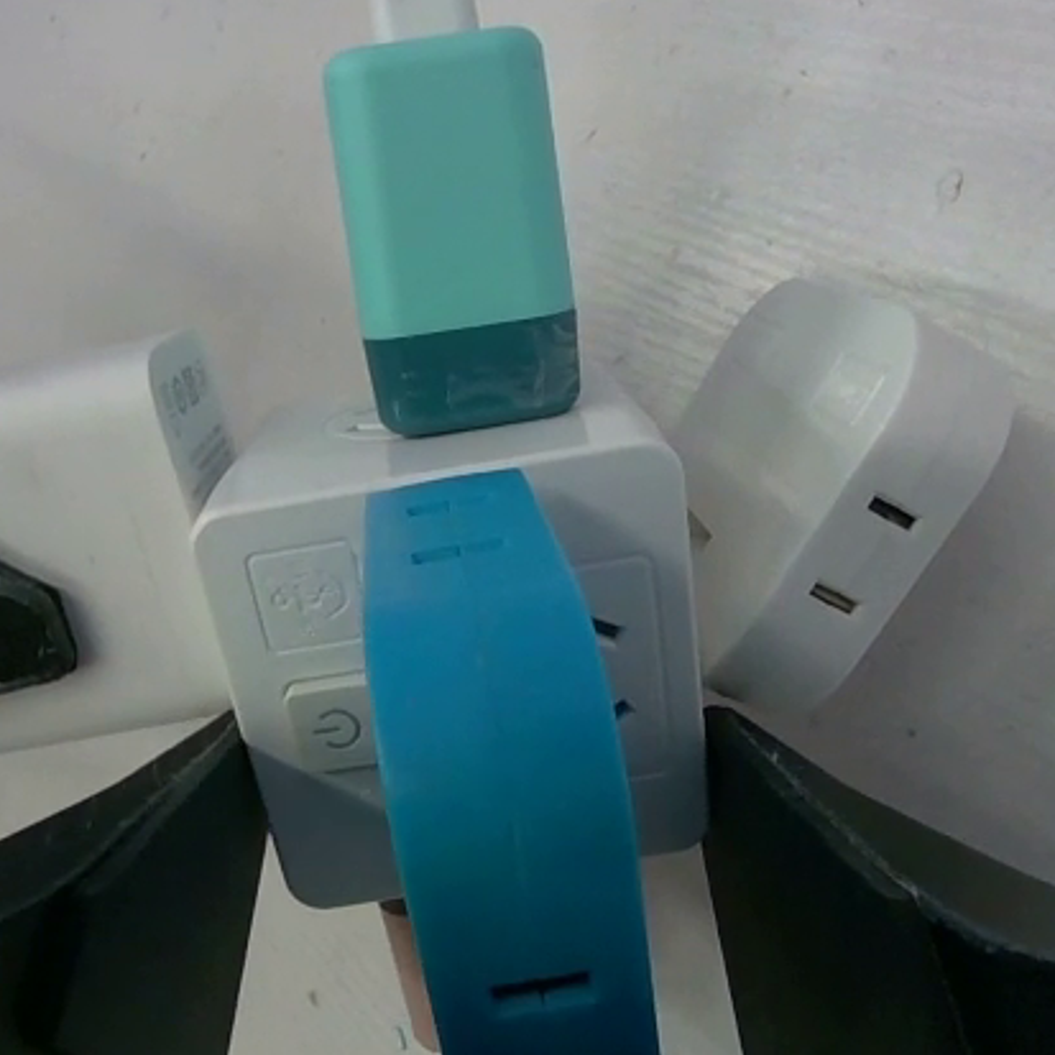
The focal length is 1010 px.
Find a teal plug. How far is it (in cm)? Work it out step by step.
Location: (440, 121)
Opposite edges: (429, 36), (481, 428)
Size in pixels = √((481 − 429)² + (428 − 36)²) = 395 px
Actual size ≈ 4.4 cm
Depth = focal length × actual size ÷ size in pixels = 1010 × 4.4 ÷ 395 = 11.3 cm
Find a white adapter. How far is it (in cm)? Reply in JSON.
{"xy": [839, 440], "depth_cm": 12.6}
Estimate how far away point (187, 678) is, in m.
0.140
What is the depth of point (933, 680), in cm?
16.2
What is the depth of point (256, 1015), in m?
0.266
